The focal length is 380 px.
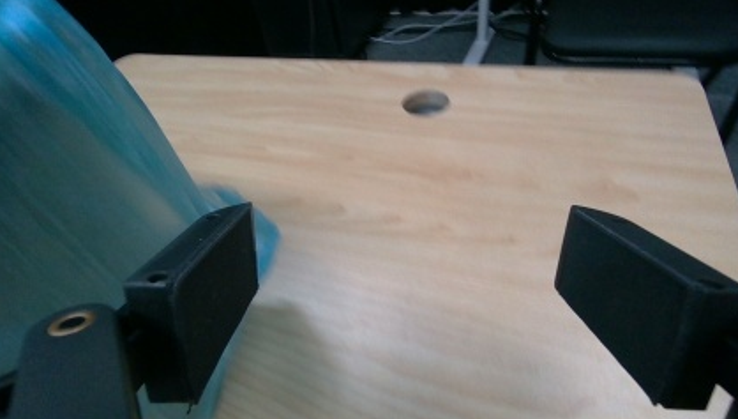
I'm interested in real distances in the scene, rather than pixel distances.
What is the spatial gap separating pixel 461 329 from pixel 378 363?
54 millimetres

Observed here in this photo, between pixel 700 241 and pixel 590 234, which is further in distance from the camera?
pixel 700 241

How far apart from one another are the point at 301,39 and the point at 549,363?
1525mm

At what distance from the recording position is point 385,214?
305 mm

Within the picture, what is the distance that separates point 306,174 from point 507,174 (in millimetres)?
177

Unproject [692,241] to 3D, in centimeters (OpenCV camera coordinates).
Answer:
(21.1, 2.1, 24.8)

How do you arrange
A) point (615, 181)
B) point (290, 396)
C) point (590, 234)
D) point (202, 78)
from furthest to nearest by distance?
point (202, 78) → point (615, 181) → point (290, 396) → point (590, 234)

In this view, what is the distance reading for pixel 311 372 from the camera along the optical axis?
22.7 cm

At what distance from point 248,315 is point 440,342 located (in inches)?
5.10

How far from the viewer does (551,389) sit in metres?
0.20

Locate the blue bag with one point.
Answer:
[75,200]

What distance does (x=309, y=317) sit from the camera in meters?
0.25

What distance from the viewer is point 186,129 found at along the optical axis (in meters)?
0.45

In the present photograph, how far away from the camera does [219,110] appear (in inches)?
18.29

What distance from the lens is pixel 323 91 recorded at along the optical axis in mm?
459

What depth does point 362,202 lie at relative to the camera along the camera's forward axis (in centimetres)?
31.8

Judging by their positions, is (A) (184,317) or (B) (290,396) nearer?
(A) (184,317)

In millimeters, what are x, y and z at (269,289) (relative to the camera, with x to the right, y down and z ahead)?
(-71, 57, 273)
